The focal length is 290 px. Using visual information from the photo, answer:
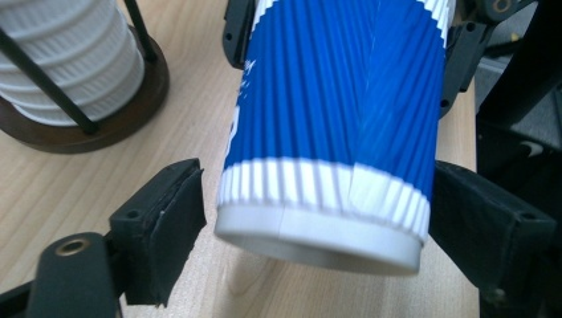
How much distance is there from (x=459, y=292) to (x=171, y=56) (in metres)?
0.242

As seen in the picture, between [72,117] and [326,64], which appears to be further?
[72,117]

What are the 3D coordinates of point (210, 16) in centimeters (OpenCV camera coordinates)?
(-6.0, -12.0, 24.0)

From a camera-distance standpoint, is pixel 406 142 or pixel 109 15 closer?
pixel 406 142

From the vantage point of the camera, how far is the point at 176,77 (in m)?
0.208

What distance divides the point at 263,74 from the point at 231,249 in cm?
11.1

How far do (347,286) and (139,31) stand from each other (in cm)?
19.2

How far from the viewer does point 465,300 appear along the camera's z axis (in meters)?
0.153

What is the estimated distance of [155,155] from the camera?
17.8 centimetres

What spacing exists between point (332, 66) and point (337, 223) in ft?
0.121

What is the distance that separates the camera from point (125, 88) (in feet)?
0.570

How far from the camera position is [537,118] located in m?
1.024

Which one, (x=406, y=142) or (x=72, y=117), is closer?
(x=406, y=142)

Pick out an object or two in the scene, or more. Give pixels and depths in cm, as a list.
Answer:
- cup [332, 119]: 6.7 cm

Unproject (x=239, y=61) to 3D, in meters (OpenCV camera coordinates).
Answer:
(-0.018, -0.041, 0.120)

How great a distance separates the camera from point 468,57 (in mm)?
101

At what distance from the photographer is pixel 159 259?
6.7 cm

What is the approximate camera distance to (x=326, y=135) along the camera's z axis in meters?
0.066
